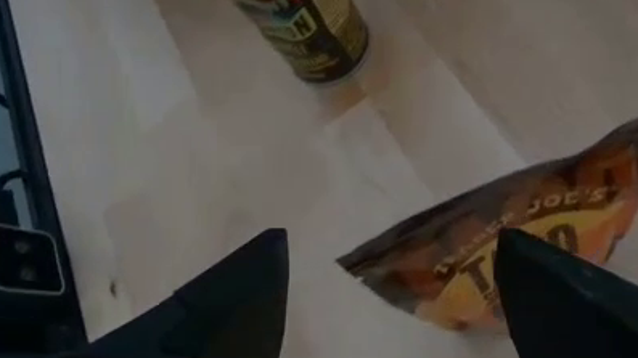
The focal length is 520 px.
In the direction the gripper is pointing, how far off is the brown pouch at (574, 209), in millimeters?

Looks like 28 millimeters.

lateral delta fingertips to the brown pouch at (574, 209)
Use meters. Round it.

Estimate: 0.05 meters to the right.

